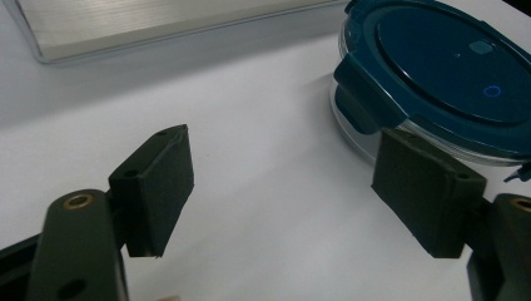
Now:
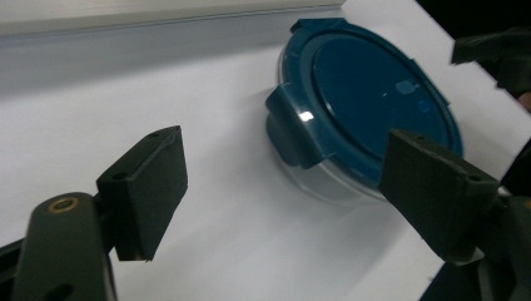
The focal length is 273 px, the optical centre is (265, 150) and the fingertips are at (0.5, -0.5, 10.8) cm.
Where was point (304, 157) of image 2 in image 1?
[384, 120]
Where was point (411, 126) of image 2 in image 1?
[497, 83]
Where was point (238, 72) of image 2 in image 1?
[295, 62]
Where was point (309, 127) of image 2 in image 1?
[385, 88]
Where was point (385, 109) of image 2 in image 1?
[462, 69]
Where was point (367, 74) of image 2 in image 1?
[435, 38]
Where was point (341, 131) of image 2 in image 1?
[418, 92]
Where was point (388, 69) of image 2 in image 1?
[458, 32]
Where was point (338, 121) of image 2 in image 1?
[414, 82]
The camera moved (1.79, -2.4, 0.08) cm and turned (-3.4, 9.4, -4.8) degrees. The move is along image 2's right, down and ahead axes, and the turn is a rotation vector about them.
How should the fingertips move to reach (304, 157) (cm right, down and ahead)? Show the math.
In image 1: (384, 120)
Lens distortion: small
With the camera's turn undone = (384, 120) rotated by (3.4, -9.4, 4.8) degrees = (337, 113)
Shift in y = 113 - 157 = -44 px
Pixels from centre = 113 - 150 = -37 px
Depth = (focal length * move down - pixels from centre * move ahead) / shift = (273 * (-2.4) - (-37) * 0.08) / (-44) = (-655.2 - (-2.96)) / (-44) = -652.24 / (-44) = 14.8 cm
Right of the camera = (x - centre x) * depth / focal length = (304 - 265) * 14.8 / 273 = 2.1 cm
Down from the camera = (y - centre y) * depth / focal length = (157 - 150) * 14.8 / 273 = 0.4 cm
Offset = (right, down, depth) - fingertips = (2.1, 0.4, 14.8) - (0.5, -0.5, 10.8) = (1.6, 0.9, 4.0) cm
Between the fingers? no
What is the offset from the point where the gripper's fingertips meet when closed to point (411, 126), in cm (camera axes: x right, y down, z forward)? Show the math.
In image 1: (497, 83)
Lens distortion: small
With the camera's turn undone = (497, 83) rotated by (3.4, -9.4, 4.8) degrees = (436, 90)
Shift in y = 90 - 126 = -36 px
Pixels from centre = 90 - 150 = -60 px
Depth = (focal length * move down - pixels from centre * move ahead) / shift = (273 * (-2.4) - (-60) * 0.08) / (-36) = (-655.2 - (-4.8)) / (-36) = -650.4 / (-36) = 18.1 cm
Right of the camera = (x - centre x) * depth / focal length = (411 - 265) * 18.1 / 273 = 9.7 cm
Down from the camera = (y - centre y) * depth / focal length = (126 - 150) * 18.1 / 273 = -1.6 cm
Offset = (right, down, depth) - fingertips = (9.7, -1.6, 18.1) - (0.5, -0.5, 10.8) = (9.2, -1.1, 7.3) cm
Between the fingers? no
